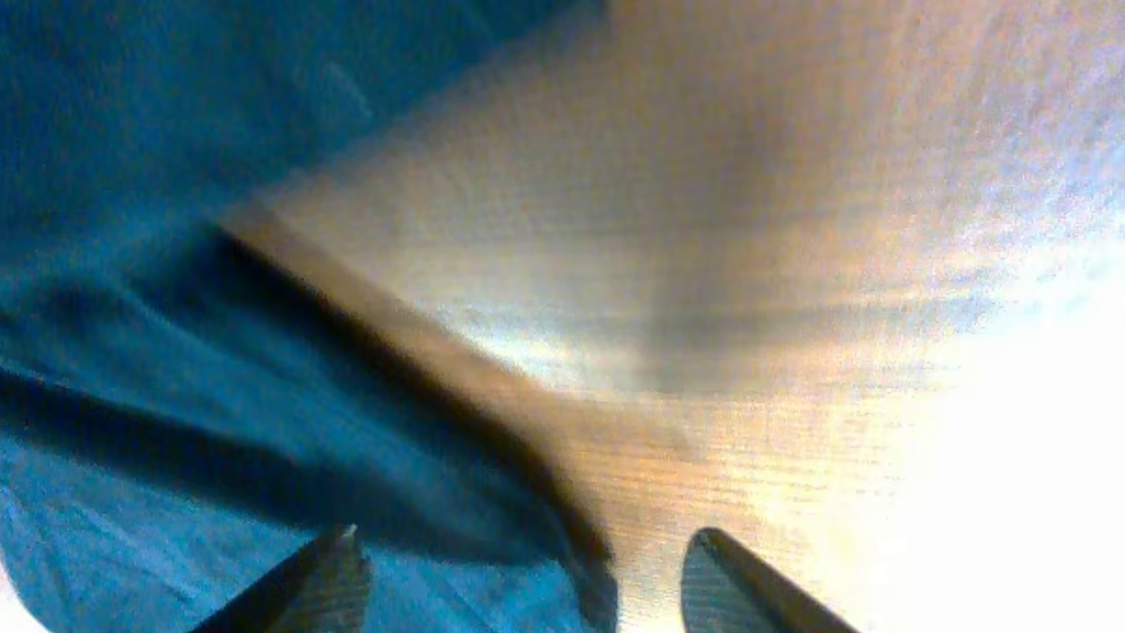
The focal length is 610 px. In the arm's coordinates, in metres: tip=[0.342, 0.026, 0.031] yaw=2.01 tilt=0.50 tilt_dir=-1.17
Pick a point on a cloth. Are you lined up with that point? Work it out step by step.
Cloth: at (137, 355)
Spot straight below the gripper: (620, 427)
Error right in the picture ≈ -0.144 m
Error up in the picture ≈ -0.008 m (measured in the arm's xy plane; from this camera angle, the point appears above the landing spot)
Picture right, in the arm's axes = (cos(yaw), sin(yaw)) = (cos(2.01), sin(2.01)) = (-0.425, 0.905)
Picture up, in the arm's axes = (-sin(yaw), cos(yaw)) = (-0.905, -0.425)
Move = error right × picture right + error up × picture up = -0.144 × (-0.425, 0.905) + (-0.008) × (-0.905, -0.425) = (0.068, -0.127) m
New position = tip + move = (0.342, 0.026) + (0.068, -0.127) = (0.410, -0.101) m
Distance to move = √(0.068² + (-0.127)²) = 0.144 m
Lined up (within 0.02 m)? 0.144 ≥ 0.02, so no
